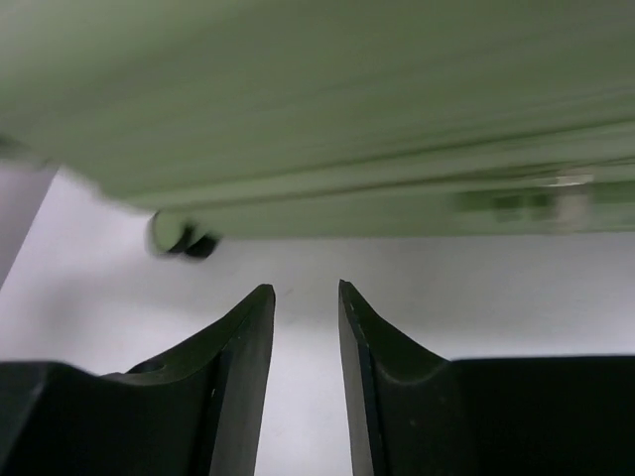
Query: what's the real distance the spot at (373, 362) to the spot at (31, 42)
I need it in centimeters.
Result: 18.5
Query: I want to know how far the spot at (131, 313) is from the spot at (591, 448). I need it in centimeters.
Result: 47.4
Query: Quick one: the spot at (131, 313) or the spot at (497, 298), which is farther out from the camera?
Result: spot at (131, 313)
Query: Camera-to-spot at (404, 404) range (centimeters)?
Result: 4.6
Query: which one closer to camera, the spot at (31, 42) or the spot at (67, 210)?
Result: spot at (31, 42)
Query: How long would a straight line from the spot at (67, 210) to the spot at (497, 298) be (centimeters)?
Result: 60.5
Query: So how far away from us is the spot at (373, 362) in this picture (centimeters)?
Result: 7.5
